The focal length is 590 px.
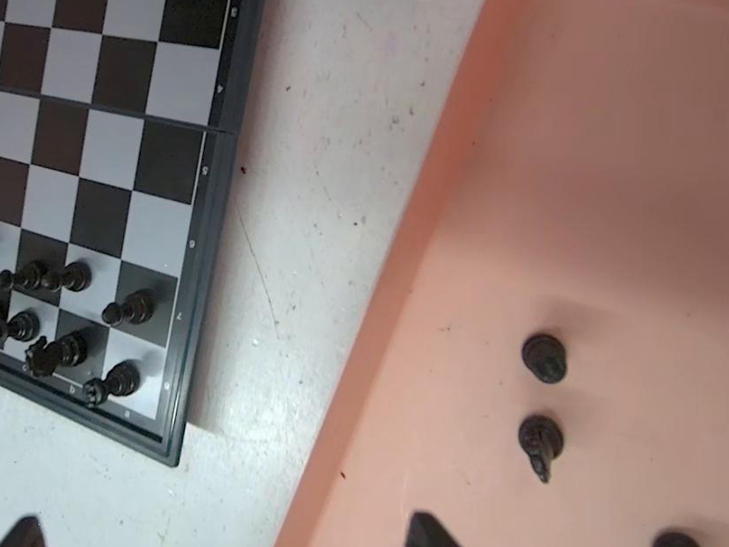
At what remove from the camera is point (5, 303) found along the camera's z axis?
0.241 meters

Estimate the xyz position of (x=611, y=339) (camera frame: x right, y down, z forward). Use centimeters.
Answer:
(7.4, 1.8, 21.3)

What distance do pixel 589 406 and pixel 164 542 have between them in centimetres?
17.7

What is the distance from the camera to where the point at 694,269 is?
0.682ft

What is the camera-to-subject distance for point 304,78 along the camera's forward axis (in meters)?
0.226

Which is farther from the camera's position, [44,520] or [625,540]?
[44,520]

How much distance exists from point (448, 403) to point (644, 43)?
0.125 metres

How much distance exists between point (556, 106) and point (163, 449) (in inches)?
7.22

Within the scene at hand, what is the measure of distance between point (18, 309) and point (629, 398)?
0.770ft

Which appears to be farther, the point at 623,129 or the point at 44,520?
the point at 44,520

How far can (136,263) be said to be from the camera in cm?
22.5

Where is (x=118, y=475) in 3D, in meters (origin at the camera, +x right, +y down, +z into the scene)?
(-0.112, 0.086, 0.259)

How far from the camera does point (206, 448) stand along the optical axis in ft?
0.818

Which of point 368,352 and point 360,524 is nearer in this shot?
point 368,352

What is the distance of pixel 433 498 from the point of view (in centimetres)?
22.9

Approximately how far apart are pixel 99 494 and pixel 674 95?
26.7 cm

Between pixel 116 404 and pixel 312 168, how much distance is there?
0.396ft

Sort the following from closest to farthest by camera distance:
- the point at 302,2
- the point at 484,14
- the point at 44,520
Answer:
the point at 484,14, the point at 302,2, the point at 44,520

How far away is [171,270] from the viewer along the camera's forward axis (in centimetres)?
22.2

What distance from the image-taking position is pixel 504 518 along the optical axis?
225 millimetres

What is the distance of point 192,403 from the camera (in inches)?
9.78

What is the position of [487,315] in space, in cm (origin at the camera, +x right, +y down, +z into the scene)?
(3.9, 1.2, 21.9)

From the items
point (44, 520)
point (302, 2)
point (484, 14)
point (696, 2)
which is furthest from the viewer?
point (44, 520)
